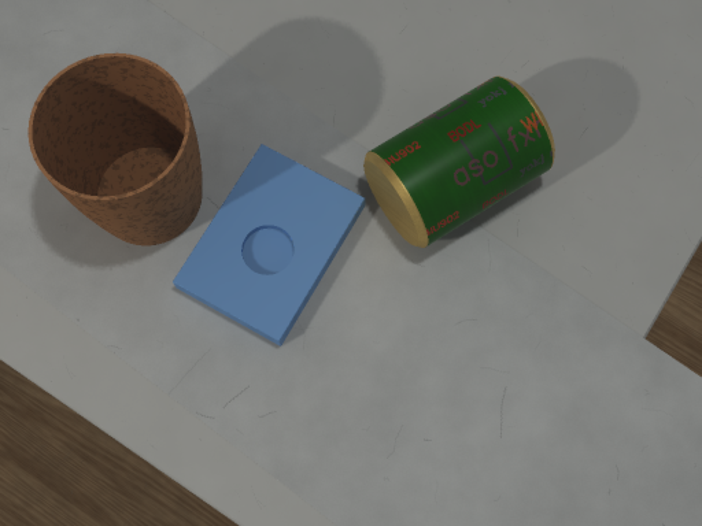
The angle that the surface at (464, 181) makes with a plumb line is 54°.
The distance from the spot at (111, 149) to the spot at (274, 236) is 13 cm.
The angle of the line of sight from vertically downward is 17°.
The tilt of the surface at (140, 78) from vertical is 2°.
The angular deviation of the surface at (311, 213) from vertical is 90°.
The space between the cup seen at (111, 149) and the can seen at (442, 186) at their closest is 11 cm.
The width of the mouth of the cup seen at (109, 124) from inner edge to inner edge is 9 cm.
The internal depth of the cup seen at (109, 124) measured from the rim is 11 cm.
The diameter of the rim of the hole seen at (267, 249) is 4 cm.
